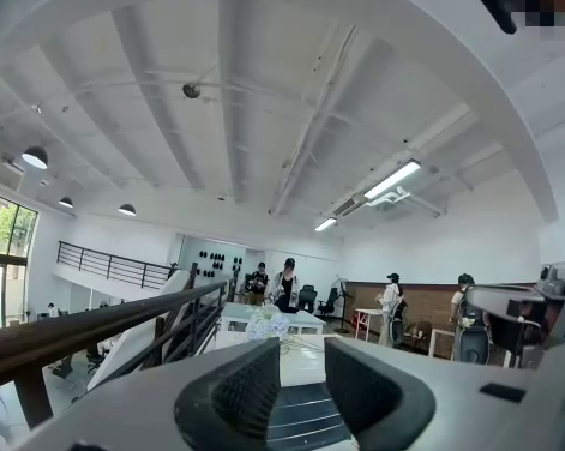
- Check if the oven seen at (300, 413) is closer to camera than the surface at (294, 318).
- yes
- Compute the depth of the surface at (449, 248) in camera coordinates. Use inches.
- Approximately 101.8 inches.
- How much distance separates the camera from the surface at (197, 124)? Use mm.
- Estimated at 3282 millimeters.
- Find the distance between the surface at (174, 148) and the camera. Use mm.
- Somewhere near 3972 millimeters.
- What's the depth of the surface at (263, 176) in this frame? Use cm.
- 471.0 centimeters.
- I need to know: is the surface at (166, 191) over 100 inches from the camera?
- yes
